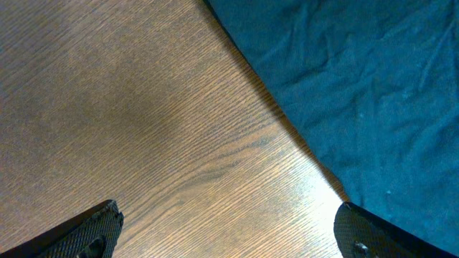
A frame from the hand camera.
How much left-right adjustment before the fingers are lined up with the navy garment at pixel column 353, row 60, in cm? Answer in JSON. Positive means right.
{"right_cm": 10.0}

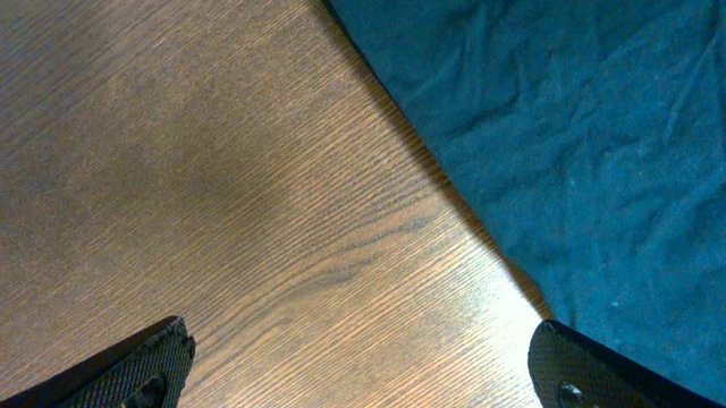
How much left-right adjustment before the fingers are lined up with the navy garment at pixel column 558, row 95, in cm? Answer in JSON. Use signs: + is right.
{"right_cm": 10.0}

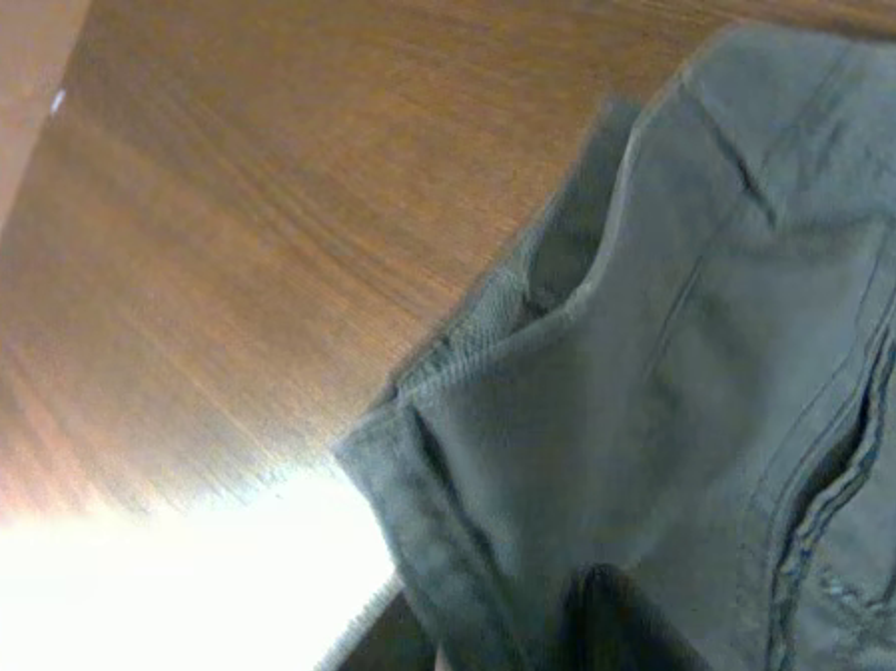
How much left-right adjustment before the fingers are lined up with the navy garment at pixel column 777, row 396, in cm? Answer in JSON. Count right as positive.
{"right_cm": 9.5}

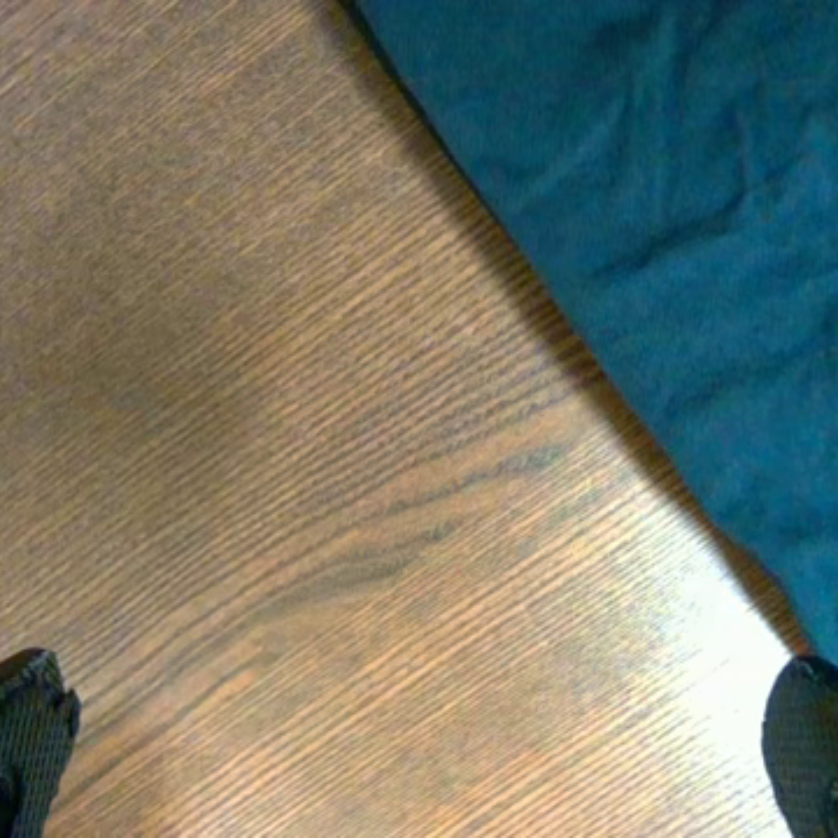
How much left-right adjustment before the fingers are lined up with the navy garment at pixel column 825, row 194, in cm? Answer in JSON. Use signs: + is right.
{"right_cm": 10.0}

